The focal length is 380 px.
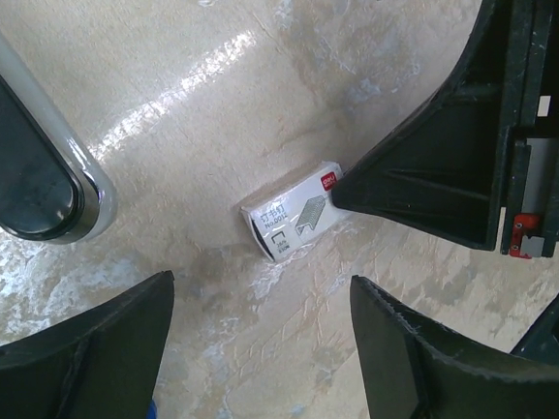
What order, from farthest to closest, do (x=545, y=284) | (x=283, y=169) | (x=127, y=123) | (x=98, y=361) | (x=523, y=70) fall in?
(x=545, y=284) > (x=283, y=169) > (x=127, y=123) > (x=523, y=70) > (x=98, y=361)

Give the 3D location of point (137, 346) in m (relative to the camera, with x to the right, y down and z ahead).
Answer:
(-0.041, 0.039, 0.106)

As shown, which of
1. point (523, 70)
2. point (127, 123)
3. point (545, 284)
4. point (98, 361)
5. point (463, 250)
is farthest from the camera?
point (545, 284)

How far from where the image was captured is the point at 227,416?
20.9 centimetres

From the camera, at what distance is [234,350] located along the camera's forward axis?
0.680 feet

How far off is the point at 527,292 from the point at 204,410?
24.8 centimetres

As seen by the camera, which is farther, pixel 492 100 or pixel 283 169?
pixel 283 169

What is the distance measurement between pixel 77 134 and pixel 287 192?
10.2 cm

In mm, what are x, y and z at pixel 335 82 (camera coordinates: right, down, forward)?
(32, -72, 215)

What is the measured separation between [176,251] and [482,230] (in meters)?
0.142

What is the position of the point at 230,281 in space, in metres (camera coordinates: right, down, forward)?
(-0.027, 0.039, 0.203)

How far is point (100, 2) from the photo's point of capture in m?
0.173

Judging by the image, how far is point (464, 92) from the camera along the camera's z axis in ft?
0.425

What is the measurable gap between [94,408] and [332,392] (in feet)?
0.593

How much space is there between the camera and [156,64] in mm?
183

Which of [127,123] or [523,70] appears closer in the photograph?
[523,70]

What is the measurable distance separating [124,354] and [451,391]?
78 mm

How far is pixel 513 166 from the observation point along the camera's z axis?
13.0cm

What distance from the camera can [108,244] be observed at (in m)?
0.181

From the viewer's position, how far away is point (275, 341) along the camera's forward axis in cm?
21.5

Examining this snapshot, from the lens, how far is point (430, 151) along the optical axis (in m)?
0.155

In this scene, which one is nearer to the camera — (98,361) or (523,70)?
(98,361)

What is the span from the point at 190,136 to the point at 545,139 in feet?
0.490
